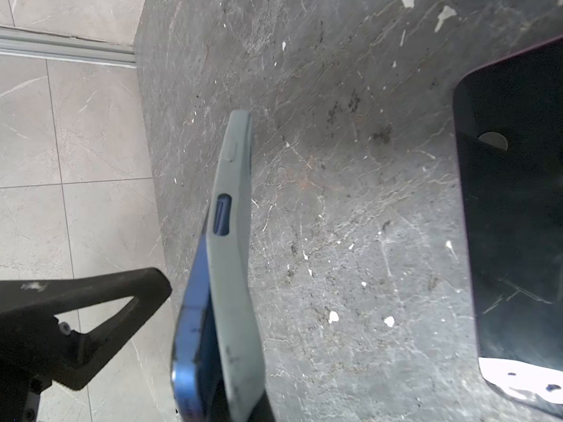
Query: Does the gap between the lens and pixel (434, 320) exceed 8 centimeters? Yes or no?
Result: yes
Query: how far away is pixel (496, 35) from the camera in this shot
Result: around 0.159 meters
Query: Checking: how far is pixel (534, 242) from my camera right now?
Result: around 0.150 meters
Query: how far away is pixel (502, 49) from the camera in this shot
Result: around 0.158 meters
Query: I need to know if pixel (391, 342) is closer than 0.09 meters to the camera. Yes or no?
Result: no
